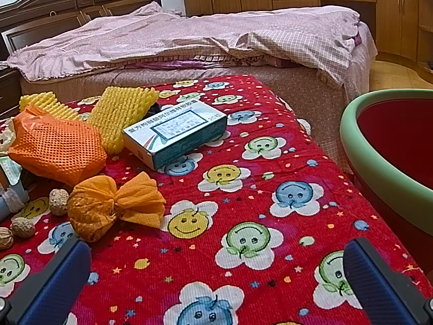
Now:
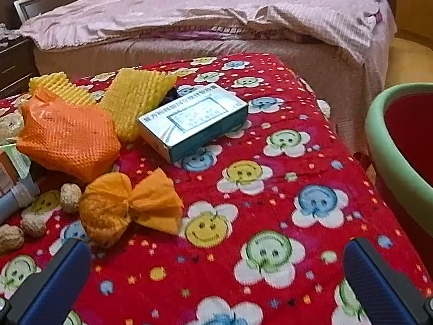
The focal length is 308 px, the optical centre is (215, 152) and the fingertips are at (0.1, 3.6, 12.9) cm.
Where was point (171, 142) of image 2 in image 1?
[154, 149]
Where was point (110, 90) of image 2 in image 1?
[96, 108]
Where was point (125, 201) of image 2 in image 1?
[111, 200]
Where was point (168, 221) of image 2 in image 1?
[152, 216]
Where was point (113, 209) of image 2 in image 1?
[100, 206]
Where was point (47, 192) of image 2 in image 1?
[36, 200]
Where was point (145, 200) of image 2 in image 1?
[129, 198]
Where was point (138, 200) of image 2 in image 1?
[123, 198]
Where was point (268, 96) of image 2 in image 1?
[246, 109]
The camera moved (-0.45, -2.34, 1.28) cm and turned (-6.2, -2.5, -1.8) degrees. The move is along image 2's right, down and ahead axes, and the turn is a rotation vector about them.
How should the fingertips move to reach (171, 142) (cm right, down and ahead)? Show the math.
In image 1: (154, 149)
Lens distortion: small
Without the rotation = (154, 149) rotated by (6.2, 2.5, 1.8) degrees = (168, 114)
Parallax in y = 114 - 142 = -28 px
Pixels from centre = 114 - 152 = -38 px
Depth = (focal length · move down - pixels from centre · move ahead) / parallax = (308 · (-2.34) - (-38) · 1.28) / (-28) = (-720.72 - (-48.64)) / (-28) = -672.08 / (-28) = 24.0 cm
Right of the camera = (x - centre x) · depth / focal length = (171 - 215) · 24.0 / 308 = -3.4 cm
Down from the camera = (y - centre y) · depth / focal length = (142 - 152) · 24.0 / 308 = -0.8 cm
From the fingertips = (right, down, depth) - fingertips = (-3.4, -0.8, 24.0) - (0.1, 3.6, 12.9) = (-3.5, -4.4, 11.1) cm
Between the fingers? no
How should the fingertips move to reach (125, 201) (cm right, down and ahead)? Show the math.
In image 1: (111, 200)
Lens distortion: small
Without the rotation = (111, 200) rotated by (6.2, 2.5, 1.8) degrees = (126, 163)
Parallax in y = 163 - 201 = -38 px
Pixels from centre = 163 - 152 = 11 px
Depth = (focal length · move down - pixels from centre · move ahead) / parallax = (308 · (-2.34) - 11 · 1.28) / (-38) = (-720.72 - 14.08) / (-38) = -734.8 / (-38) = 19.3 cm
Right of the camera ≈ -5.8 cm
Down from the camera ≈ 3.2 cm
From the fingertips = (right, down, depth) - fingertips = (-5.8, 3.2, 19.3) - (0.1, 3.6, 12.9) = (-5.9, -0.4, 6.4) cm
Between the fingers? no
